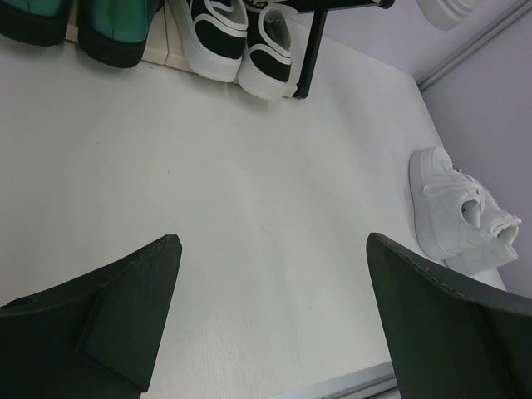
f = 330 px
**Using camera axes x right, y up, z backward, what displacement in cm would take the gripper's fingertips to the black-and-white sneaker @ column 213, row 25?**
(-7.4, 24.3, -26.4)

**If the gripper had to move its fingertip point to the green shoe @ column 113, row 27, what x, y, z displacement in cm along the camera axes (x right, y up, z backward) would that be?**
(-17.5, 21.1, -20.6)

